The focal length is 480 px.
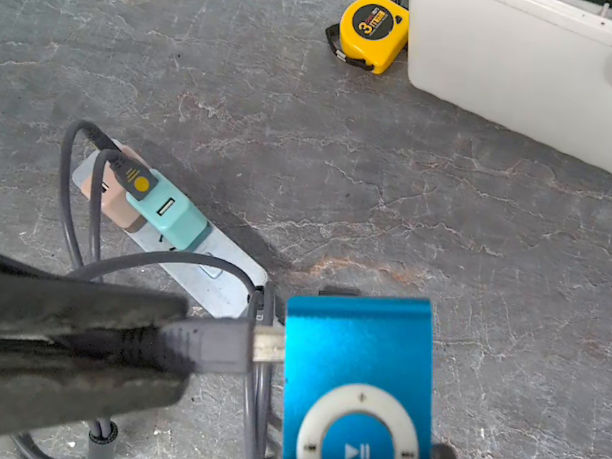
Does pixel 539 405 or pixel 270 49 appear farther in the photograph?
pixel 270 49

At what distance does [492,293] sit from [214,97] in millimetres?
275

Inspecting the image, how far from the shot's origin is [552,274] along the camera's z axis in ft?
1.067

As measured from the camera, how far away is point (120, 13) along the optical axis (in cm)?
47.0

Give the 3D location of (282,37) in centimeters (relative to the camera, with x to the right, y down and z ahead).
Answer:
(-1.9, -16.2, 43.4)

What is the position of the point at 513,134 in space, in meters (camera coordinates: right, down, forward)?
(0.167, -0.071, 0.368)

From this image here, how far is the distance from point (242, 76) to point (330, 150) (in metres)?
0.107

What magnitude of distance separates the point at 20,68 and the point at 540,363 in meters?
0.499

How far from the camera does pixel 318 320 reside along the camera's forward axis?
9.1cm

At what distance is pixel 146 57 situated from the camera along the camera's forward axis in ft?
1.465

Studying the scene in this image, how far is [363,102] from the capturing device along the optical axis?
15.64 inches

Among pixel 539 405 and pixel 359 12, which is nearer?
pixel 539 405

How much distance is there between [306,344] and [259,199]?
0.965ft

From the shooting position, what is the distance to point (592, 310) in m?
0.313

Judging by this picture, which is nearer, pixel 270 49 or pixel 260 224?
pixel 260 224

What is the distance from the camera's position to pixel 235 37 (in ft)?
1.446

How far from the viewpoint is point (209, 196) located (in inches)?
15.22
